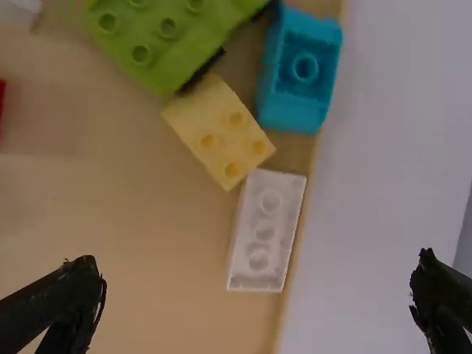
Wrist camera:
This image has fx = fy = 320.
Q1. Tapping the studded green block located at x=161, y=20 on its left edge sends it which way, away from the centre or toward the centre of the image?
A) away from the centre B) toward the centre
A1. B)

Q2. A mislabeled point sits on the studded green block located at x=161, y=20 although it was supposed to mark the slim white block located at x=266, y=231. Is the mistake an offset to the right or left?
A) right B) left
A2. B)

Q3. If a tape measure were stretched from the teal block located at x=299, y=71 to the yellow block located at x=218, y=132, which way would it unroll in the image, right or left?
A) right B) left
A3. B)

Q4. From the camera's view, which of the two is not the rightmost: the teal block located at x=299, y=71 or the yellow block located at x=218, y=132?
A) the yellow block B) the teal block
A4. A)

